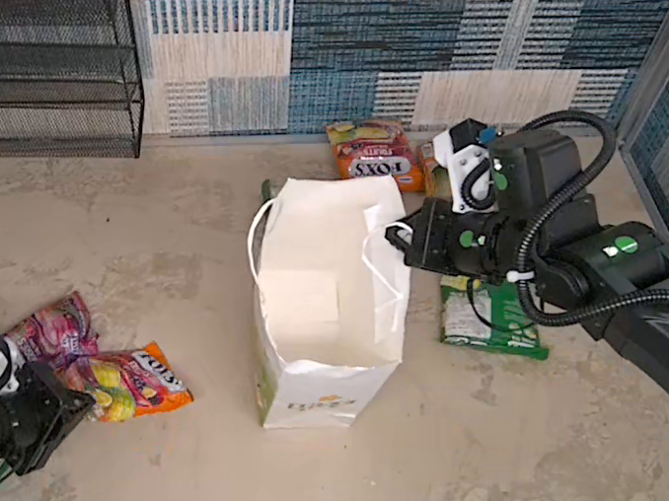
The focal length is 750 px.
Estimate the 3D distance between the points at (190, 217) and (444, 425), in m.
0.466
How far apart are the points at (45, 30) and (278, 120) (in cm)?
40.1
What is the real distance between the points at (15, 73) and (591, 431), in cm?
95.7
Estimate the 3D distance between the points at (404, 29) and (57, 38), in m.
0.524
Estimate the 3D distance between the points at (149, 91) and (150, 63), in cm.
4.7
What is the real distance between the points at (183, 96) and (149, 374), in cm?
49.0
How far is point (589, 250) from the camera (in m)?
0.550
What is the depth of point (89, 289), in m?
1.056
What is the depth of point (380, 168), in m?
1.177
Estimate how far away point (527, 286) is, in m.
0.579
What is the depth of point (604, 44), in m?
1.167
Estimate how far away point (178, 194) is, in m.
1.172
